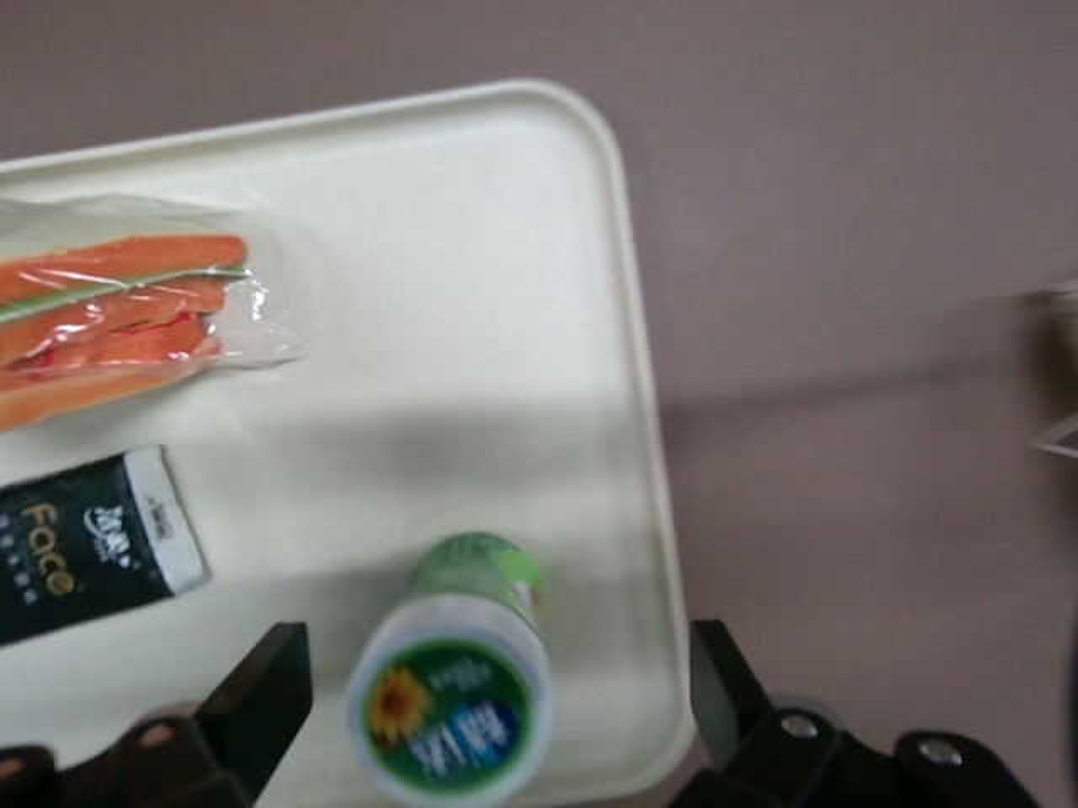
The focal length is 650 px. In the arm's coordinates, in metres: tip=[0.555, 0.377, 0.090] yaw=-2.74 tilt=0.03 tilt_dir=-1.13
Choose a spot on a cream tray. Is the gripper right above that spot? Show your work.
Cream tray: at (470, 288)
Spot straight below the gripper: (507, 616)
Offset right in the picture ≈ -0.018 m
Offset up in the picture ≈ 0.088 m
Picture right, in the arm's axes = (cos(yaw), sin(yaw)) = (cos(-2.74), sin(-2.74)) = (-0.920, -0.391)
Picture up, in the arm's axes = (-sin(yaw), cos(yaw)) = (0.391, -0.920)
Move = offset right × picture right + offset up × picture up = -0.018 × (-0.920, -0.391) + 0.088 × (0.391, -0.920) = (0.051, -0.074) m
New position = tip + move = (0.555, 0.377) + (0.051, -0.074) = (0.606, 0.303) m
Length of the move = √(0.051² + (-0.074)²) = 0.090 m
Lined up (within 0.02 m)? 0.090 ≥ 0.02, so no
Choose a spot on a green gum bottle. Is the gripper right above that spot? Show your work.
Green gum bottle: at (455, 674)
Spot straight below the gripper: (507, 616)
Offset right in the picture ≈ -0.013 m
Offset up in the picture ≈ -0.013 m
Picture right, in the arm's axes = (cos(yaw), sin(yaw)) = (cos(-2.74), sin(-2.74)) = (-0.920, -0.391)
Picture up, in the arm's axes = (-sin(yaw), cos(yaw)) = (0.391, -0.920)
Move = offset right × picture right + offset up × picture up = -0.013 × (-0.920, -0.391) + (-0.013) × (0.391, -0.920) = (0.007, 0.017) m
New position = tip + move = (0.555, 0.377) + (0.007, 0.017) = (0.562, 0.394) m
Length of the move = √(0.007² + 0.017²) = 0.018 m
Lined up (within 0.02 m)? 0.018 < 0.02, so yes
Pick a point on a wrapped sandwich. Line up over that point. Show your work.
Wrapped sandwich: at (128, 318)
Spot straight below the gripper: (507, 616)
Offset right in the picture ≈ -0.116 m
Offset up in the picture ≈ 0.077 m
Picture right, in the arm's axes = (cos(yaw), sin(yaw)) = (cos(-2.74), sin(-2.74)) = (-0.920, -0.391)
Picture up, in the arm's axes = (-sin(yaw), cos(yaw)) = (0.391, -0.920)
Move = offset right × picture right + offset up × picture up = -0.116 × (-0.920, -0.391) + 0.077 × (0.391, -0.920) = (0.137, -0.025) m
New position = tip + move = (0.555, 0.377) + (0.137, -0.025) = (0.692, 0.352) m
Length of the move = √(0.137² + (-0.025)²) = 0.139 m
Already lined up (within 0.02 m)? 0.139 ≥ 0.02, so no
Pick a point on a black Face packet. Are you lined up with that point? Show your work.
Black Face packet: at (93, 544)
Spot straight below the gripper: (507, 616)
Offset right in the picture ≈ -0.143 m
Offset up in the picture ≈ 0.003 m
Picture right, in the arm's axes = (cos(yaw), sin(yaw)) = (cos(-2.74), sin(-2.74)) = (-0.920, -0.391)
Picture up, in the arm's axes = (-sin(yaw), cos(yaw)) = (0.391, -0.920)
Move = offset right × picture right + offset up × picture up = -0.143 × (-0.920, -0.391) + 0.003 × (0.391, -0.920) = (0.133, 0.053) m
New position = tip + move = (0.555, 0.377) + (0.133, 0.053) = (0.688, 0.430) m
Length of the move = √(0.133² + 0.053²) = 0.143 m
Lined up (within 0.02 m)? 0.143 ≥ 0.02, so no
